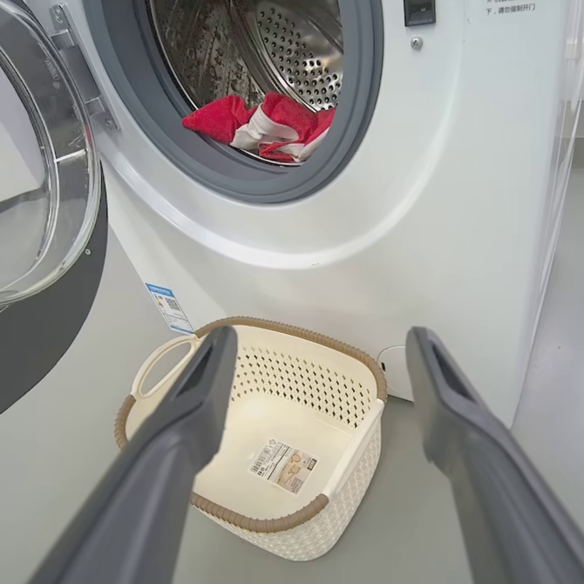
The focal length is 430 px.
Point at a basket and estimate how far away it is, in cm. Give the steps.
Location: (351, 367)
Opposite edges: (211, 519), (301, 328)
Size in pixels = sqrt((301 - 211)**2 + (519 - 328)**2) = 211 px
Physical size ~ 24.0 cm
Distance = focal length * physical size / size in pixels = 430 * 24.0 / 211 = 48.9 cm
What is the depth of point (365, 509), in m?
0.487
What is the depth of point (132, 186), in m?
0.580
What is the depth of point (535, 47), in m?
0.265
